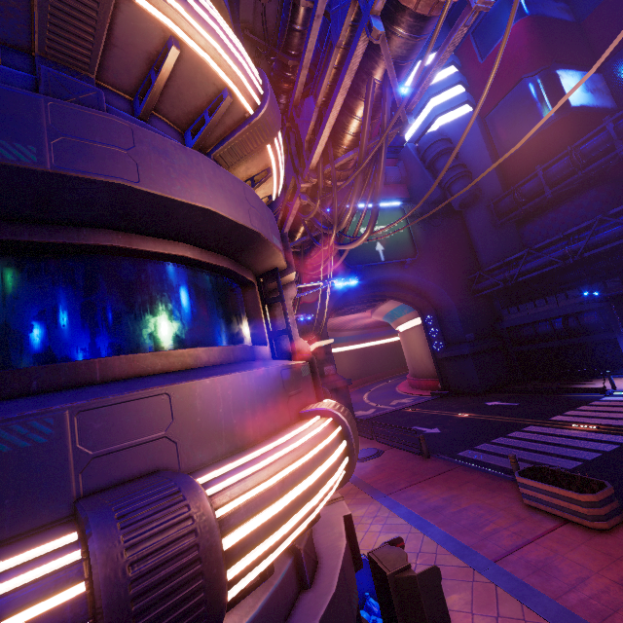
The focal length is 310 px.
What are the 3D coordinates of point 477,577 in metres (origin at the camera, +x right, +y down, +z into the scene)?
(3.68, 5.90, 6.90)

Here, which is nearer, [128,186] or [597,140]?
[128,186]

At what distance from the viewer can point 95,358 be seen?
2.56 meters

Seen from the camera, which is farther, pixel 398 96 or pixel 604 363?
pixel 604 363

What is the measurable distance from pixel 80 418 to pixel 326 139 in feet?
26.2

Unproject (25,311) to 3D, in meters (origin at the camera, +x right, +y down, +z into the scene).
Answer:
(-2.37, 0.00, 2.59)

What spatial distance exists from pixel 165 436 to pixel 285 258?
3.78 metres

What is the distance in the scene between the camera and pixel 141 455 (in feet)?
6.95

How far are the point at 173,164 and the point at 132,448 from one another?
252 centimetres

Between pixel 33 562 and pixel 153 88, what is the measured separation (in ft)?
12.7

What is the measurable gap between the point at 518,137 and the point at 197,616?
3897 cm

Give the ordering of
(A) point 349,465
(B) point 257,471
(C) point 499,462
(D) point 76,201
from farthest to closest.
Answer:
(C) point 499,462 > (A) point 349,465 > (D) point 76,201 > (B) point 257,471

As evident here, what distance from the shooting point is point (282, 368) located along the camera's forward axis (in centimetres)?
353

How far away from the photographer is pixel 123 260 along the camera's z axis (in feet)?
10.2

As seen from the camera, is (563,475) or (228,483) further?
(563,475)

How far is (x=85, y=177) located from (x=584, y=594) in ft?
33.1

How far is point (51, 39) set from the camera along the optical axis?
267 cm

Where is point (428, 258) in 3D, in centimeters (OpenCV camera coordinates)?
(1137, -514, 3019)

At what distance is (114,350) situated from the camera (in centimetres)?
283

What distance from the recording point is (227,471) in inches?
83.1

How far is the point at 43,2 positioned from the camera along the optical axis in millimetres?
2482

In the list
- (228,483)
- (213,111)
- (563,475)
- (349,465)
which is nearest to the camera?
(228,483)

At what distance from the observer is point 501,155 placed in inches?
1236
